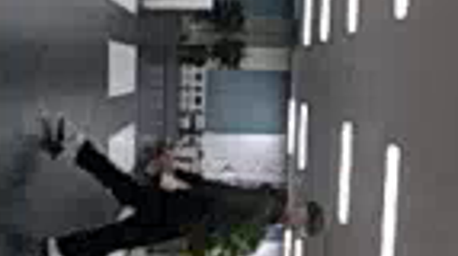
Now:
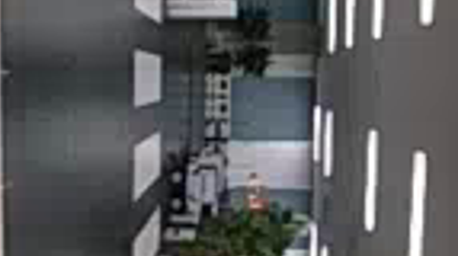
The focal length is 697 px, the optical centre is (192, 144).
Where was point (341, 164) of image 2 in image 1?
[315, 157]
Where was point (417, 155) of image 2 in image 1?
[391, 148]
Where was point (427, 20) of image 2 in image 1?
[401, 15]
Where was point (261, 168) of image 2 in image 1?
[234, 160]
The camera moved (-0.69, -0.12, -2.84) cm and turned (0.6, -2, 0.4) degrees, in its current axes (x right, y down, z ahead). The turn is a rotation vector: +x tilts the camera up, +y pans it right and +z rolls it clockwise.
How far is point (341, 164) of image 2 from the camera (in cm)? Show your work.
Same point in image 1: (315, 157)
Lens distortion: small
Corrected for the turn = (315, 157) rotated by (-0.6, 2, -0.4) degrees = (340, 163)
Disparity in x = 340 − 341 = -1 px, too small to triangulate
Depth by eye ≈ 947.0 cm
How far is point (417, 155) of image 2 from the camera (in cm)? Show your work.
Same point in image 1: (391, 148)
Lens distortion: small
Corrected for the turn = (391, 148) rotated by (-0.6, 2, -0.4) degrees = (418, 154)
Disparity in x = 418 − 417 = 1 px, too small to triangulate
Depth by eye ≈ 648.5 cm
